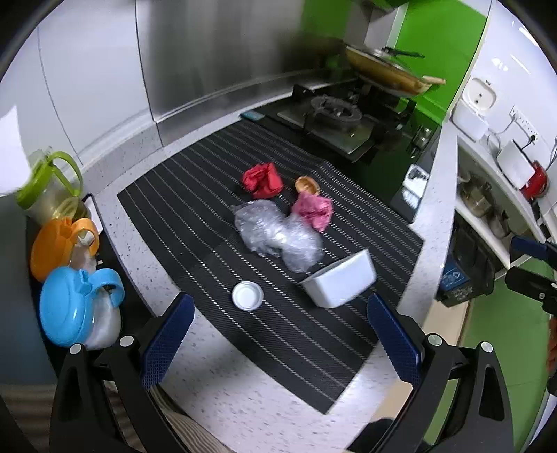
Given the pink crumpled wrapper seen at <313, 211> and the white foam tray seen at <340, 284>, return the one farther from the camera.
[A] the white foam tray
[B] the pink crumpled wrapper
[B]
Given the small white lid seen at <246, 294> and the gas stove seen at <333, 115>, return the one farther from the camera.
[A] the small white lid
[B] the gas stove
[B]
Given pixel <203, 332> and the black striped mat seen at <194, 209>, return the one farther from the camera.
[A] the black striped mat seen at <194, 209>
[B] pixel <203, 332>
[A]
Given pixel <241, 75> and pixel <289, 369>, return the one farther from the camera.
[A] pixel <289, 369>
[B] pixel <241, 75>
[B]
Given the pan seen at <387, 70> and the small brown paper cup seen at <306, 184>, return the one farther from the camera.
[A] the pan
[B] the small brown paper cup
[A]
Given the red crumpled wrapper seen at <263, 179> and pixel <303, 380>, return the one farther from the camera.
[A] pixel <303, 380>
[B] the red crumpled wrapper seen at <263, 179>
[B]
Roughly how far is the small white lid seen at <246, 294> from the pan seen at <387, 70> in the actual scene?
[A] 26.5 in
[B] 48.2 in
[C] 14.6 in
[A]
